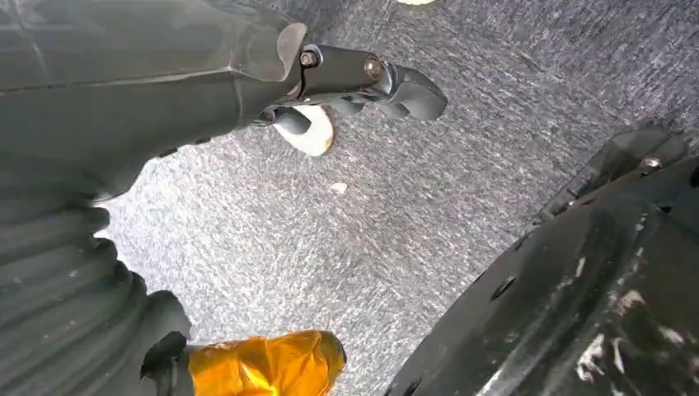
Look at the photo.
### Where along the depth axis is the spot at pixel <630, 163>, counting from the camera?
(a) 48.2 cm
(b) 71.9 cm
a

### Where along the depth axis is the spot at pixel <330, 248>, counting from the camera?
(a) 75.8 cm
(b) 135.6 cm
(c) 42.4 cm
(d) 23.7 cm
a

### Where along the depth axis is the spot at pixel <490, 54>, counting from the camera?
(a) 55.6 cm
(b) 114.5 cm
a

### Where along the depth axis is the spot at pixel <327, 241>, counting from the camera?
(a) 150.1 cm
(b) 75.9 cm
b

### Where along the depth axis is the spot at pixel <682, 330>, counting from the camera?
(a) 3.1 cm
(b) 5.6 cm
b

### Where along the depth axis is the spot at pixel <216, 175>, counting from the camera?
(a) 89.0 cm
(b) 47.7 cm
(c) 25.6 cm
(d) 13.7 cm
a

